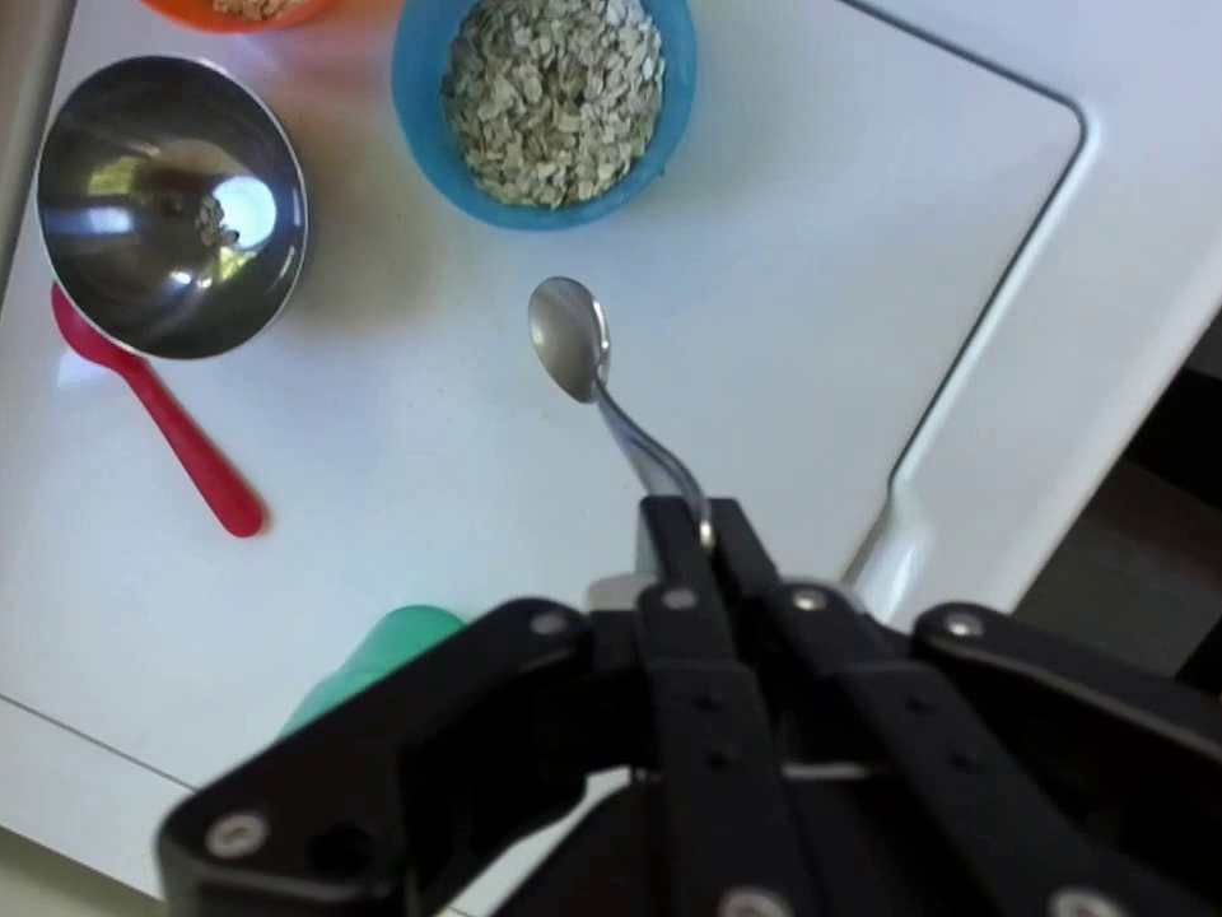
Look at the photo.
Could you tell me the width of the silver bowl at (107, 287)? A rough figure will do. Reply in plain English.

11 cm, roughly.

Could you figure out which of the red spoon and the silver bowl at (107, 287) is farther away? Reply in plain English.

The red spoon is the more distant one.

Could you work out the distance between the blue bowl at (414, 121) and the silver bowl at (107, 287)? A rough figure will do. Reply in plain English.

I'd say 15 cm.

